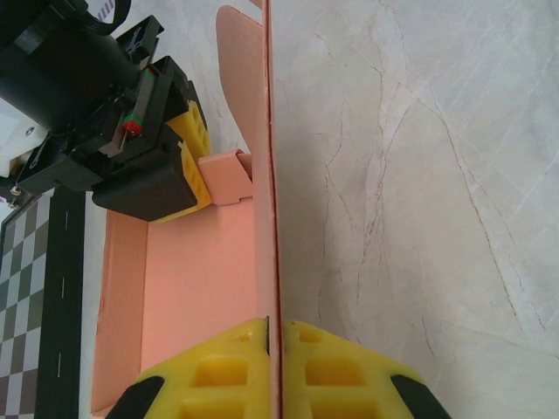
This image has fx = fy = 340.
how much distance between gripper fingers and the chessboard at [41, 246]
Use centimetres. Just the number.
40.3
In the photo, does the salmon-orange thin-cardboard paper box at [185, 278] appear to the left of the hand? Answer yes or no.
yes
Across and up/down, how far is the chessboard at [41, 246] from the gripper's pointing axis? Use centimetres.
left 26.9, down 13.7
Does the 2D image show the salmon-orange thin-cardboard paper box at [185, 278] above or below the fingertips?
above
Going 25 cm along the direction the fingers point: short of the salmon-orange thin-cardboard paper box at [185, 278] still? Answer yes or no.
no
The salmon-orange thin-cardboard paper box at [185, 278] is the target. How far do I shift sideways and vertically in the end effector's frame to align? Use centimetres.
left 5.8, down 6.4
